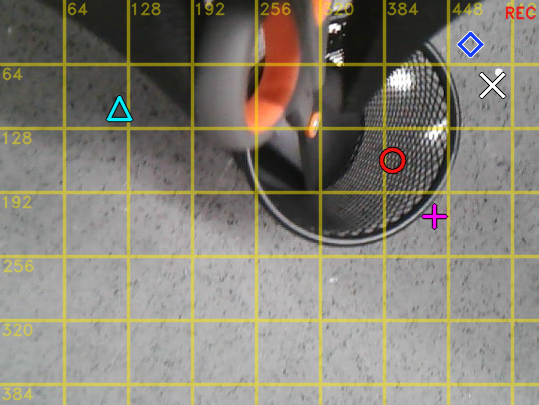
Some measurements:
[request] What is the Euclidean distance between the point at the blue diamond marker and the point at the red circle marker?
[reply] They're about 11.3 centimetres apart.
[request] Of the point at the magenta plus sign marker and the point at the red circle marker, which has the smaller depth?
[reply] That would be the point at the red circle marker.
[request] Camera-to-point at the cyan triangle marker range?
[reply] Close to 25.3 centimetres.
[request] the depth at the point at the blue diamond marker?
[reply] I'd estimate 27.6 centimetres.
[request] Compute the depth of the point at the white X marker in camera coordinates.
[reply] Depth: 28.4 centimetres.
